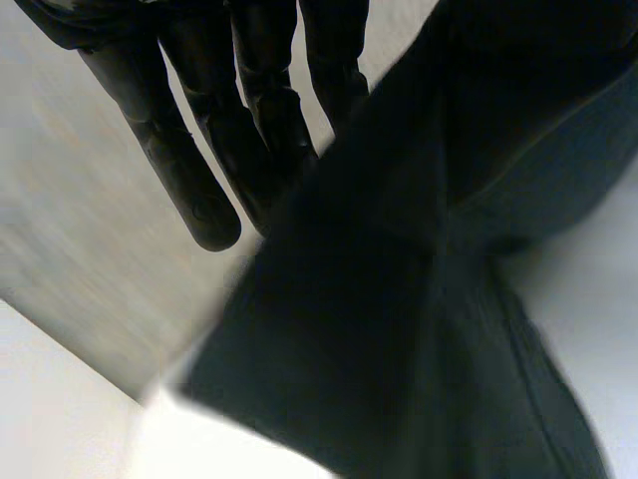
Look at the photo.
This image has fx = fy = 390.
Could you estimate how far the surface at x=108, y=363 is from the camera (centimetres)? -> 74.3 cm
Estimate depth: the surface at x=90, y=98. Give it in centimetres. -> 62.4 cm
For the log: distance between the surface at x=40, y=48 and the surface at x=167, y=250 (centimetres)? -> 36.8 cm
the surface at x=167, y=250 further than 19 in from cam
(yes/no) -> yes
